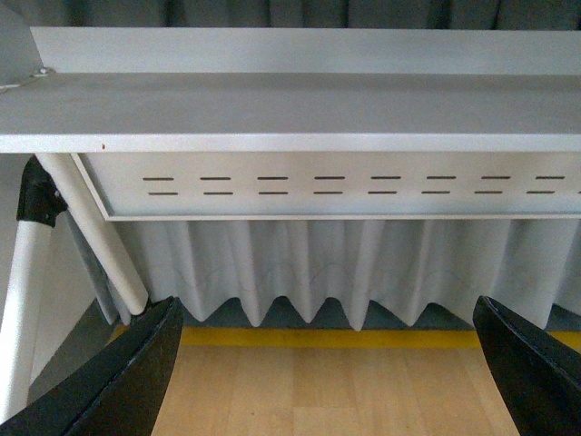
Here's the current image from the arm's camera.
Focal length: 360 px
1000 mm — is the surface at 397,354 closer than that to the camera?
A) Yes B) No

A)

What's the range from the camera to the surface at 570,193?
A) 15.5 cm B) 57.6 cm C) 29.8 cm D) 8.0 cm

B)

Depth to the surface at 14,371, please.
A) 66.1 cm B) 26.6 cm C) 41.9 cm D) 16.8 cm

C)

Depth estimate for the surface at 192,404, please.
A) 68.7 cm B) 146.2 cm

A)

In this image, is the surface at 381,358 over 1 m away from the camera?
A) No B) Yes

A)

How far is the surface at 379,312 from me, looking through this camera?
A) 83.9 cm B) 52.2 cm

A)

